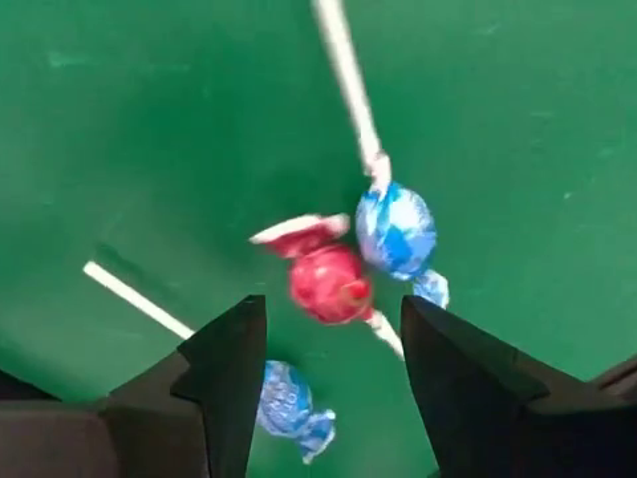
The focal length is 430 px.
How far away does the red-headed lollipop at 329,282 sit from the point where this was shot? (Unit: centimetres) 11 centimetres
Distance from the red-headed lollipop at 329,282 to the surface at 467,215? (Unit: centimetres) 5 centimetres
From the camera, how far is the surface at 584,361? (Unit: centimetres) 17 centimetres
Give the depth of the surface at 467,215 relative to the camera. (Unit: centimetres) 13 centimetres
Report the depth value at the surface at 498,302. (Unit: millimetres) 146 millimetres
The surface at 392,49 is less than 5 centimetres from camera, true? no
